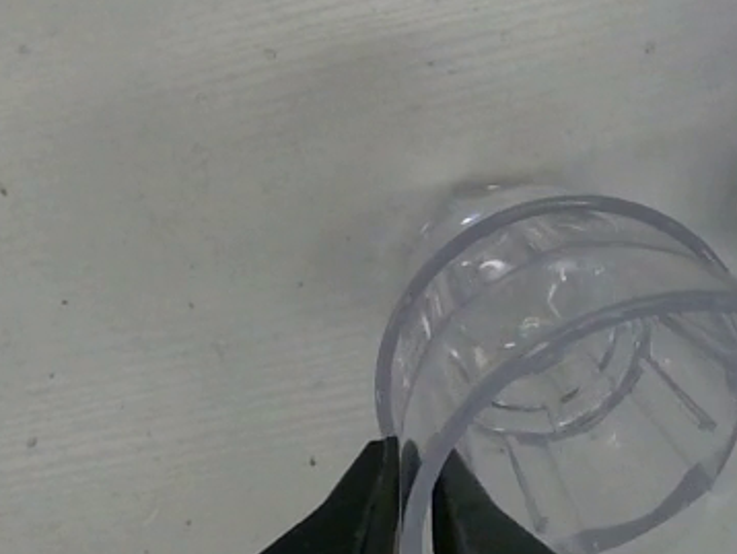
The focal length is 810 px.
Question: Pixel (171, 248) — depth?
a: 32.4 inches b: 9.9 inches c: 17.9 inches
Answer: b

Question: For this image, determine the depth of pixel (626, 97).
a: 20.4 inches b: 6.5 inches c: 9.5 inches d: 14.0 inches
Answer: c

Question: At what distance from the camera does pixel (161, 15) appear?
a: 9.2 inches b: 14.2 inches
Answer: a

Question: Tell me the distance from the camera to pixel (91, 454).
a: 21.2 inches b: 86.1 inches c: 42.7 inches d: 10.5 inches
Answer: d

